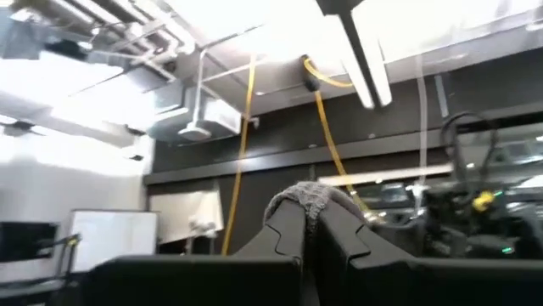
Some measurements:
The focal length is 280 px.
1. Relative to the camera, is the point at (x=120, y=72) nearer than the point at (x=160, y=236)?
Yes.
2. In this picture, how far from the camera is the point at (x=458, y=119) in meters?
2.70
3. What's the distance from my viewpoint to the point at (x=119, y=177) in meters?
3.79
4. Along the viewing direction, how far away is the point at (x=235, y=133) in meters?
3.48
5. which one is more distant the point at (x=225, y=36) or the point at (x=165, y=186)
point at (x=165, y=186)
